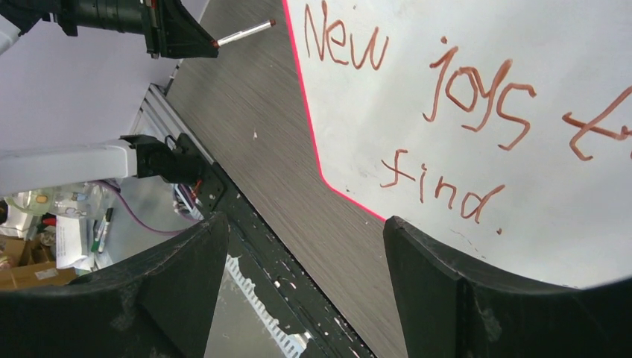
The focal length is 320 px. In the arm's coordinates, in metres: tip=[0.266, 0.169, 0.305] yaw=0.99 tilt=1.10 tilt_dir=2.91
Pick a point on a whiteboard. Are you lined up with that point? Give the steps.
Whiteboard: pixel (468, 104)
Going straight down, the gripper lands at: (444, 222)
Error right in the image ≈ 0.056 m
Error up in the image ≈ 0.084 m
Image right, in the arm's axes = (cos(yaw), sin(yaw)) = (cos(0.99), sin(0.99)) = (0.549, 0.836)
Image up, in the arm's axes = (-sin(yaw), cos(yaw)) = (-0.836, 0.549)
Move = error right · image right + error up · image up = 0.056 · (0.549, 0.836) + 0.084 · (-0.836, 0.549) = (-0.039, 0.093) m
Target = tip + move = (0.266, 0.169) + (-0.039, 0.093) = (0.227, 0.262) m
Length of the move = √((-0.039)² + 0.093²) = 0.101 m
Lined up (within 0.02 m)? 0.101 ≥ 0.02, so no
